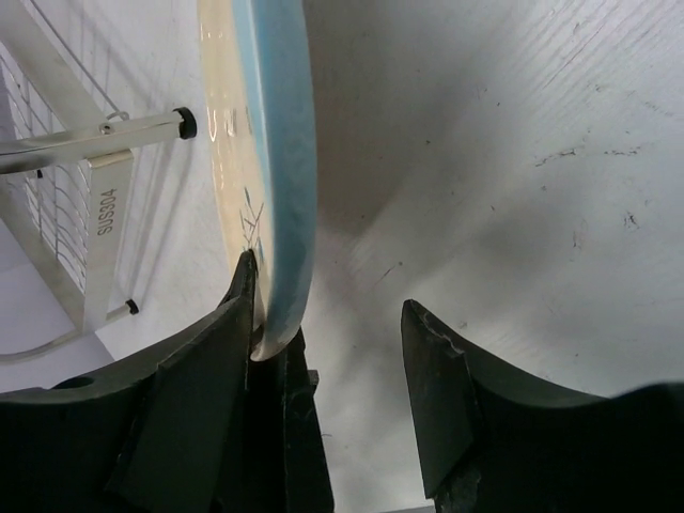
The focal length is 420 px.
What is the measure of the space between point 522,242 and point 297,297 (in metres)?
0.114

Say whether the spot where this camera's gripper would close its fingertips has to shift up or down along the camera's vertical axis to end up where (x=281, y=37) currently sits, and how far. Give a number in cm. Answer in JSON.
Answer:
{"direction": "up", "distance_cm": 7.7}

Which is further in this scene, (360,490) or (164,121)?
(360,490)

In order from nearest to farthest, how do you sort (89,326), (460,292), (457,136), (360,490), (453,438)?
(453,438) < (457,136) < (460,292) < (360,490) < (89,326)

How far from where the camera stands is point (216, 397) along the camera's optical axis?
11.1 cm

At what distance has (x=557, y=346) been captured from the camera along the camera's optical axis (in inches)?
7.87

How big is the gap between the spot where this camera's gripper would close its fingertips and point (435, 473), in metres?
0.067

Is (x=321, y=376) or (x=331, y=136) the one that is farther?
(x=321, y=376)

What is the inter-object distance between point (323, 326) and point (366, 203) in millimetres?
117

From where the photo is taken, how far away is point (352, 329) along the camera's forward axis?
298mm

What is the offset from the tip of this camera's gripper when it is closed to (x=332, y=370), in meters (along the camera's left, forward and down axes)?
(0.001, 0.187, 0.069)

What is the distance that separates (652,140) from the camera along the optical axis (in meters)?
0.143

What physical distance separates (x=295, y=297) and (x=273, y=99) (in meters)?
0.058

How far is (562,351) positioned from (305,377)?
124mm

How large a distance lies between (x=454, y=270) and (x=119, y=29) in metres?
0.323

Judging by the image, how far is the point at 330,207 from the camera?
26.0 cm

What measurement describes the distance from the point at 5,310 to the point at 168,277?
24.26 inches

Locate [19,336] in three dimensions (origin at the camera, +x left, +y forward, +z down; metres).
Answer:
(0.650, 0.834, 0.147)

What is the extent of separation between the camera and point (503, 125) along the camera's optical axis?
0.568 feet

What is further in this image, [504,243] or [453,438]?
[504,243]

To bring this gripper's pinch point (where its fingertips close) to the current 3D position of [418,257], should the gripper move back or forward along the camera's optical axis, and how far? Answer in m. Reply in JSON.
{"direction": "forward", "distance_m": 0.082}

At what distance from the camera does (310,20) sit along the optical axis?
21.3 cm

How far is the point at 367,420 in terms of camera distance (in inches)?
13.21

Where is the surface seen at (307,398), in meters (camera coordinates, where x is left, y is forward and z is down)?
(0.017, 0.204, 0.066)

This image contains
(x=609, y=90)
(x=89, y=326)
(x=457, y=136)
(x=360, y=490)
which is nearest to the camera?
(x=609, y=90)

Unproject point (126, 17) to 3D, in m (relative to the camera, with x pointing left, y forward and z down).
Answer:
(0.165, 0.317, -0.188)

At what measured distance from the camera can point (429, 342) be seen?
0.107m
